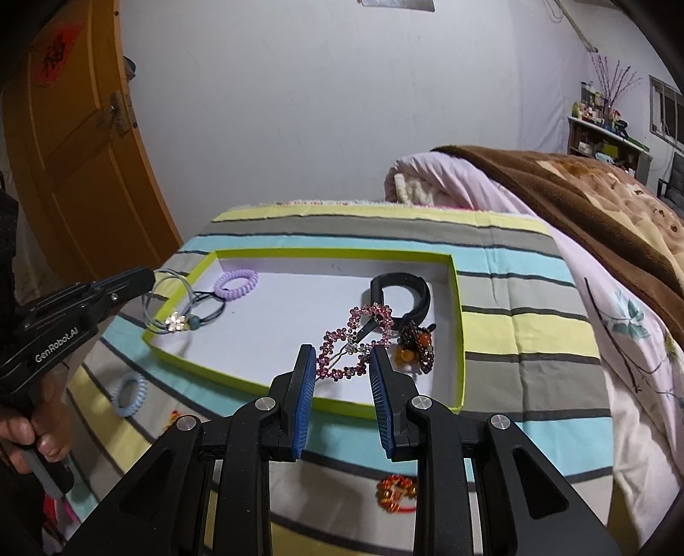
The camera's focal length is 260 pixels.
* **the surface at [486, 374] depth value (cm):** 17
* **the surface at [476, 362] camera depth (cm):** 18
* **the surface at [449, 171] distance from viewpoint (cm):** 51
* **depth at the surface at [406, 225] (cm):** 34
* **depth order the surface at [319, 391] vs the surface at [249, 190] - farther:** surface at [249, 190]
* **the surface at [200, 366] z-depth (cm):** 17
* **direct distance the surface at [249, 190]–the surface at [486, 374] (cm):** 129
